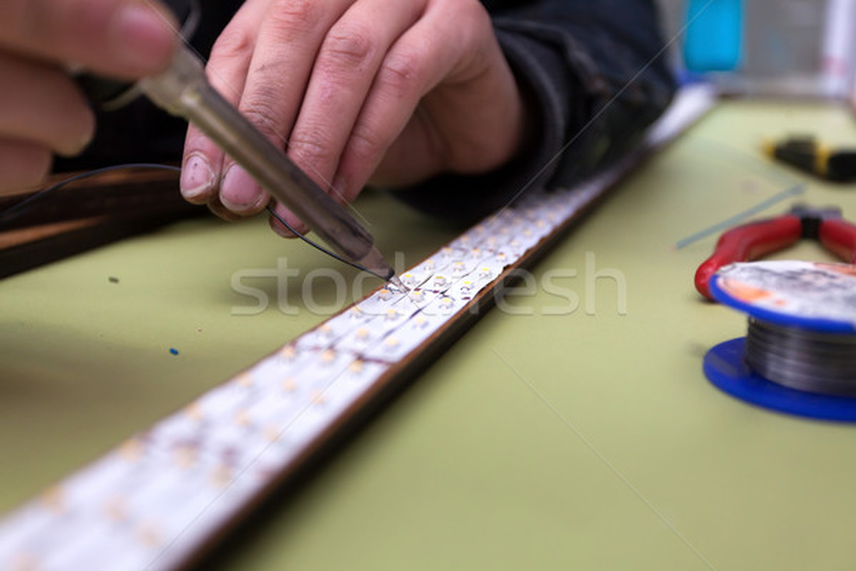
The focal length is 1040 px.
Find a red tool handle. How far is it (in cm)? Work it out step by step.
Position in the image: (749, 246)
Opposite edges: (695, 276), (855, 227)
Apparent span = sqrt((855 - 695)^2 + (276 - 227)^2) = 167 px
Real span ≈ 7.5 cm
Depth = focal length * real span / apparent span = 1040 * 7.5 / 167 = 46.7 cm
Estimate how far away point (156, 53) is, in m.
0.303
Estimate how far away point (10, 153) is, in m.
0.324
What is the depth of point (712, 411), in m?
0.339
